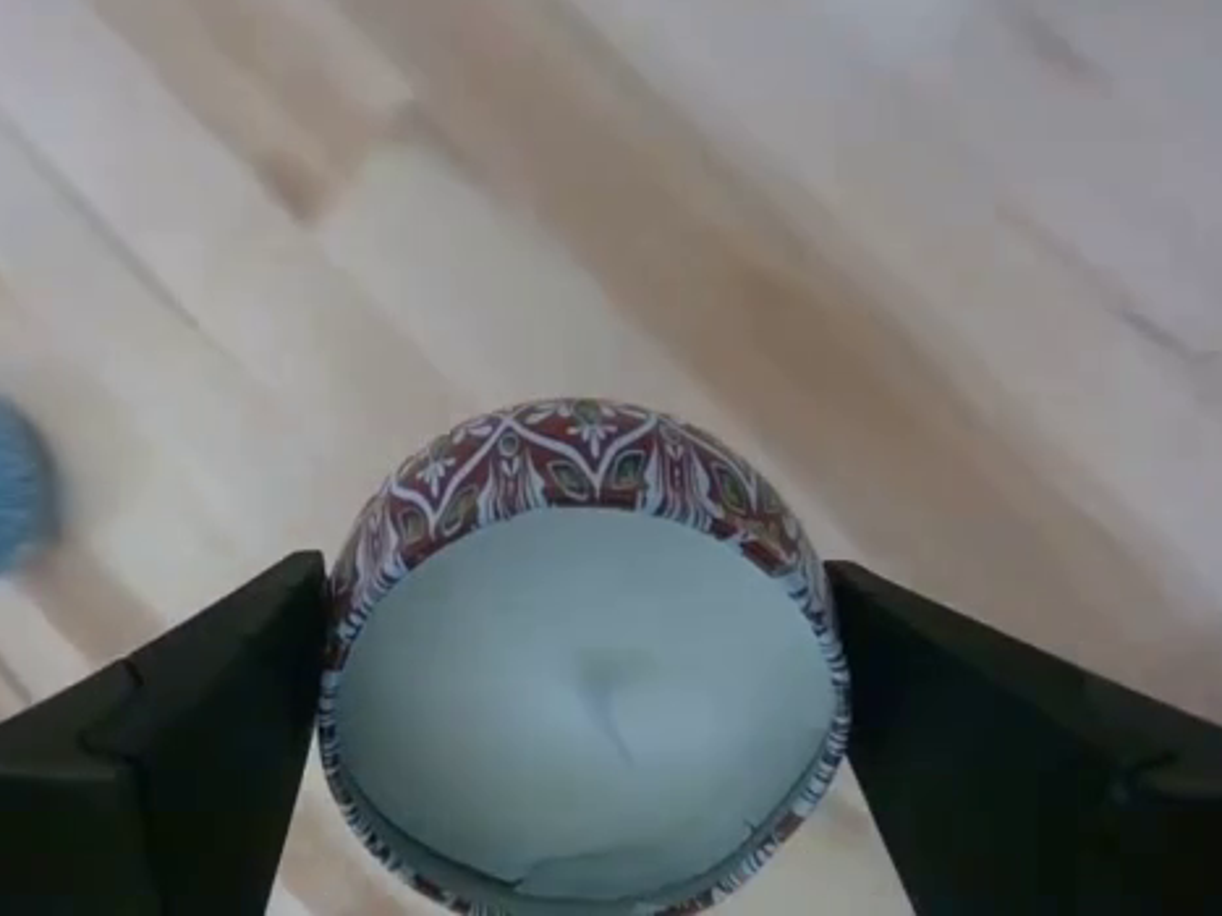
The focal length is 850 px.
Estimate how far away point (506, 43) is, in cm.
17.4
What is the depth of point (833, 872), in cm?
19.8
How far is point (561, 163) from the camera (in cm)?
17.7
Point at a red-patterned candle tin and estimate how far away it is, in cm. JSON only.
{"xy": [569, 668], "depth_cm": 9.6}
